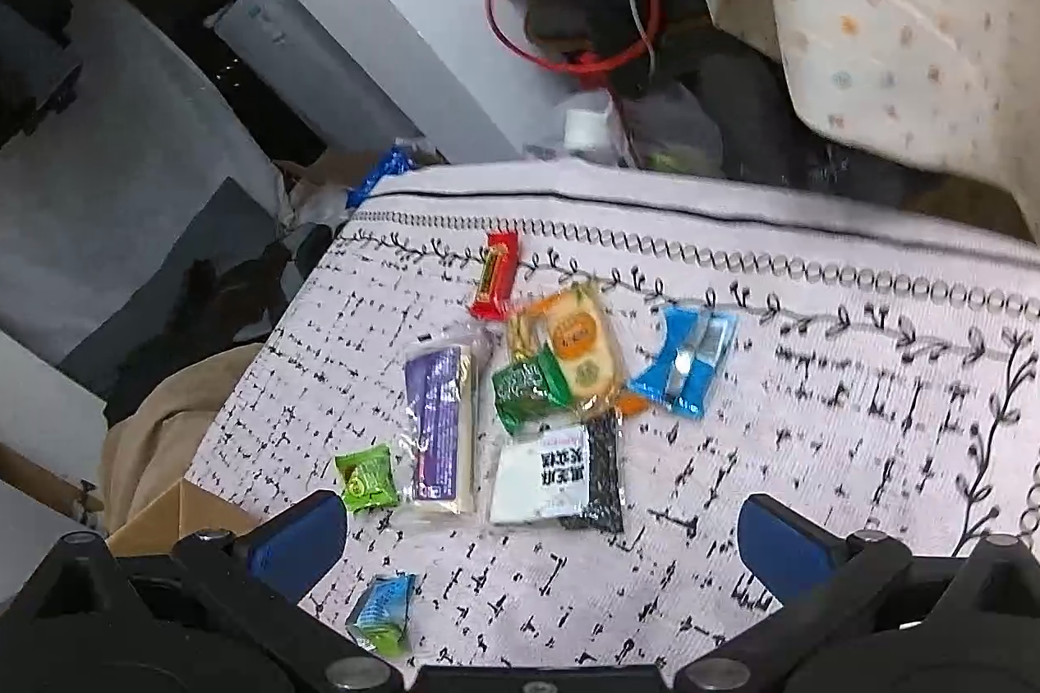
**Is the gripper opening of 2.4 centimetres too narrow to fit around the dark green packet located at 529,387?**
yes

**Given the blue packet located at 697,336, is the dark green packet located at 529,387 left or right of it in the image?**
left

